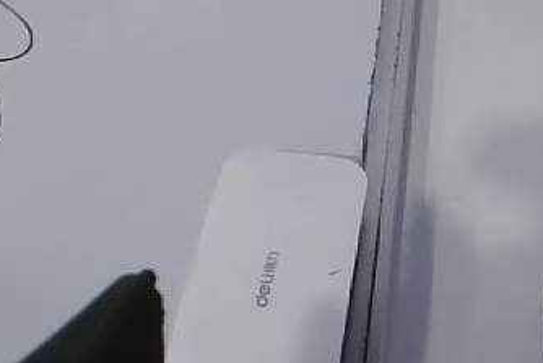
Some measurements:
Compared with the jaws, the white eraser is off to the left.
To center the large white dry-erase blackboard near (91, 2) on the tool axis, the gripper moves 13 cm left and 3 cm down.
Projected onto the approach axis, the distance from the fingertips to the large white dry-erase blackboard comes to 33 cm.
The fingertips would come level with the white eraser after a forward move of 13 cm.
